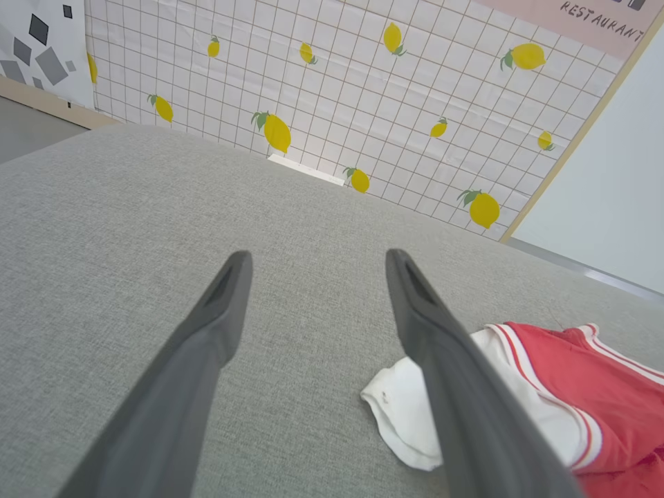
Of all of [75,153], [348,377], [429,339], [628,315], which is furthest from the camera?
[628,315]

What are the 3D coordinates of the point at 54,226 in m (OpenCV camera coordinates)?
(-0.204, -0.016, 0.228)

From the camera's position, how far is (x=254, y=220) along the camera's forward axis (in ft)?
0.979

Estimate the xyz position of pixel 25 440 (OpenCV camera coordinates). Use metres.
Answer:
(-0.132, 0.084, 0.133)

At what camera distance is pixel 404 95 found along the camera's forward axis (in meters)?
0.800

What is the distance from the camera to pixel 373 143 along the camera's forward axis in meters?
0.877

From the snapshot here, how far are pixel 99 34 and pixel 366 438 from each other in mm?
1134

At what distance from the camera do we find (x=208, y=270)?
236mm

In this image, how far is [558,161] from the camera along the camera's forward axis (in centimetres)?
82.5

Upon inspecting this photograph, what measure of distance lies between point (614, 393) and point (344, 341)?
0.205 metres

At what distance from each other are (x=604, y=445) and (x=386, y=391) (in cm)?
10.7

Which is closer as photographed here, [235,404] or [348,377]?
[235,404]

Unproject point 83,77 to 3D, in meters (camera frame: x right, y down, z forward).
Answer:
(-0.730, -0.506, 0.900)

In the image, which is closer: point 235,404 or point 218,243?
point 235,404

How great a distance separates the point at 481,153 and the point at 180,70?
2.643 ft

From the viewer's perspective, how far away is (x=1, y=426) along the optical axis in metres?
0.133

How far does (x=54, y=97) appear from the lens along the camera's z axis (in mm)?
957

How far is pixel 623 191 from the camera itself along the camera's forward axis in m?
1.013

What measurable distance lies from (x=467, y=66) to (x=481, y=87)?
0.057 meters

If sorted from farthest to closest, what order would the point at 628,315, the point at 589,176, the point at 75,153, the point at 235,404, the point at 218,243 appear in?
the point at 589,176 > the point at 628,315 > the point at 75,153 > the point at 218,243 > the point at 235,404

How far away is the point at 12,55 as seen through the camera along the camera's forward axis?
2.942 feet

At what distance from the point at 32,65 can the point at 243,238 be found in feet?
3.884

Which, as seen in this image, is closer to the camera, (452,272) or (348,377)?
(348,377)
